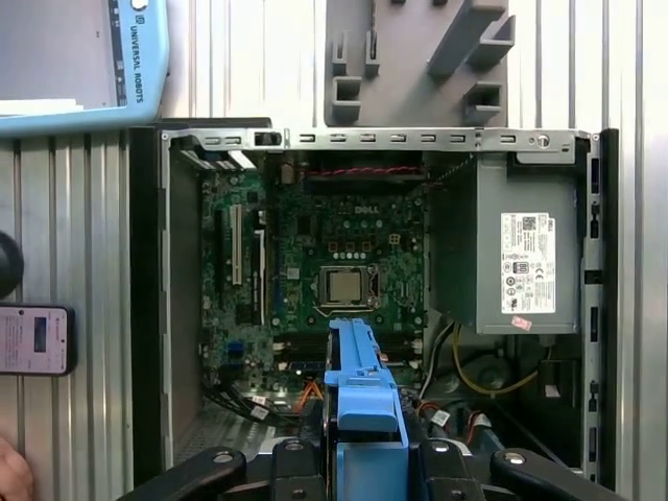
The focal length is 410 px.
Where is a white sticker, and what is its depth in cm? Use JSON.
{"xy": [527, 232], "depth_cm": 31.6}
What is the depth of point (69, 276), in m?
0.47
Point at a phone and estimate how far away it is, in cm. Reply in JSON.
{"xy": [36, 333], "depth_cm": 45.3}
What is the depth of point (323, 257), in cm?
45.4
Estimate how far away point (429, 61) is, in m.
0.46
